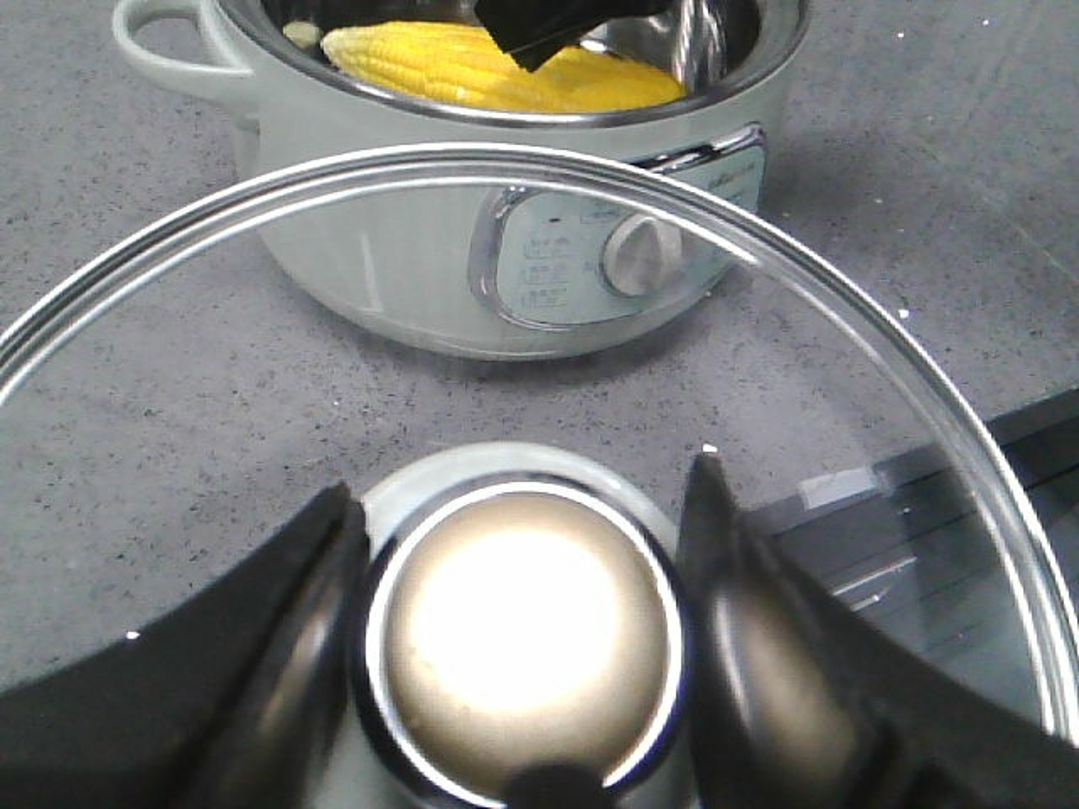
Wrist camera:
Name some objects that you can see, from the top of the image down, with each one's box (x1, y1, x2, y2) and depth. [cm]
gray cooking pot: [113, 0, 808, 359]; 29.6 cm
yellow corn cob: [322, 22, 684, 113]; 36.5 cm

